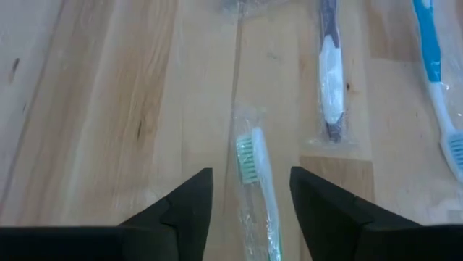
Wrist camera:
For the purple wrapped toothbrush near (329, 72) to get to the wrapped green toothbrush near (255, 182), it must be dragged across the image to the left.
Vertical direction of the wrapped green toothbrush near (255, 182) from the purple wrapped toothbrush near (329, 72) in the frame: down
